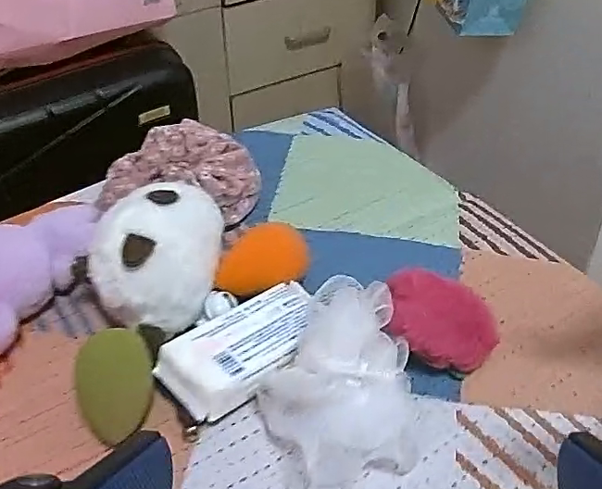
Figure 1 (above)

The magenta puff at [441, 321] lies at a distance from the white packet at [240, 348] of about 9 cm.
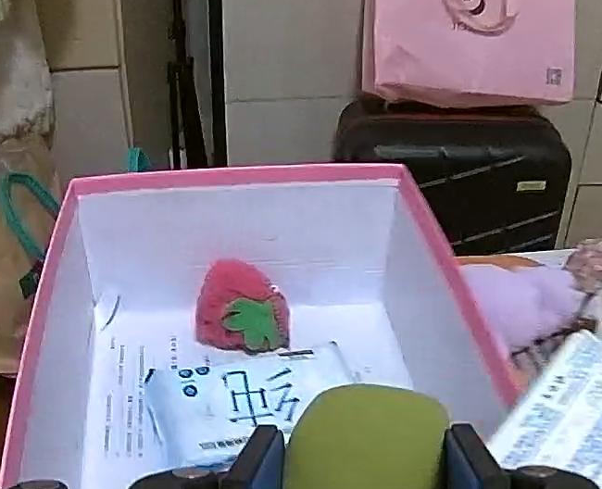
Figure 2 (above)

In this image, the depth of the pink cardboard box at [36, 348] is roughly 29 cm.
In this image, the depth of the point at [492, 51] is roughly 96 cm.
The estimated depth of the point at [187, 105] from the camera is 134 cm.
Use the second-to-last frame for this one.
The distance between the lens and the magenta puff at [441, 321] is 32 cm.
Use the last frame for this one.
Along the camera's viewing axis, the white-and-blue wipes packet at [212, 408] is 36 cm out.
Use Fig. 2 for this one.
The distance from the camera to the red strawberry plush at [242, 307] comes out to 40 cm.
